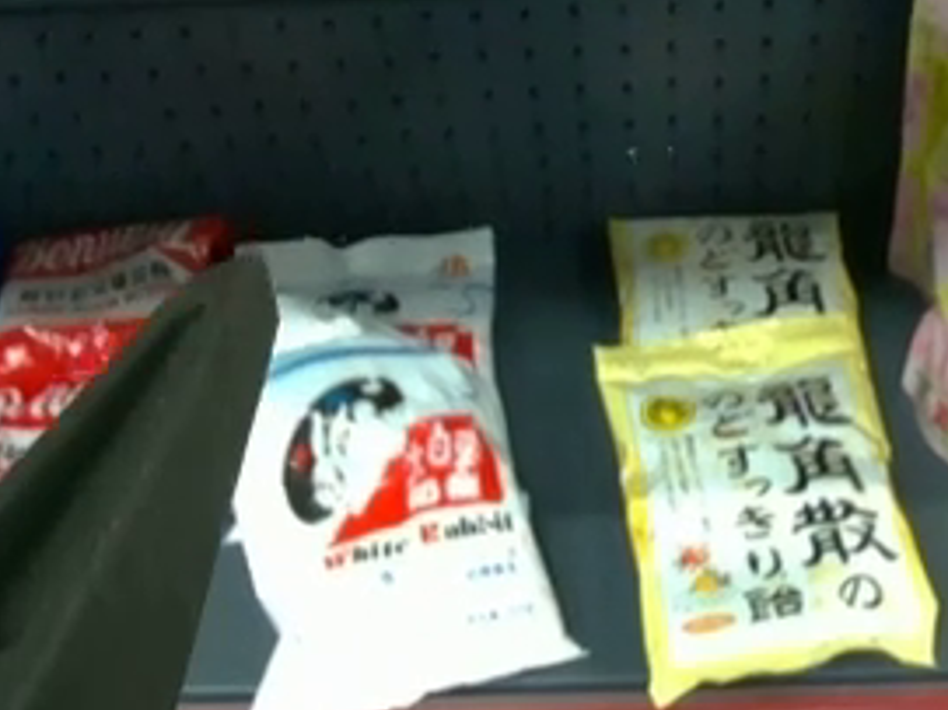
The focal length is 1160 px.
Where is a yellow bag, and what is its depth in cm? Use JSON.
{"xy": [785, 578], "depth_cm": 43.4}
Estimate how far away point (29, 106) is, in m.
0.513
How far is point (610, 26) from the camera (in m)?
0.493
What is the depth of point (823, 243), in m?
0.553
